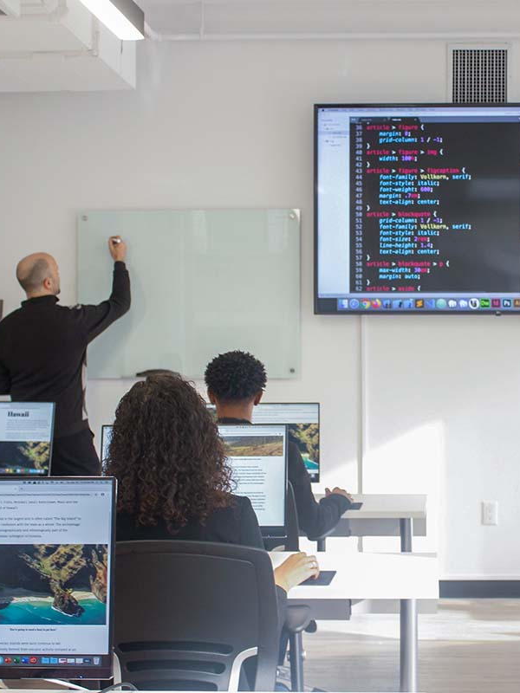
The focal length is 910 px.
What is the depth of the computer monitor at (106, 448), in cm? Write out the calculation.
Edges: (106, 424), (104, 471)
Physical span ≈ 17.0 cm
Apparent span = √((106 − 104)² + (471 − 424)²) = 47 px
Depth = focal length × physical span ÷ apparent span = 910 × 17.0 ÷ 47 = 329.1 cm
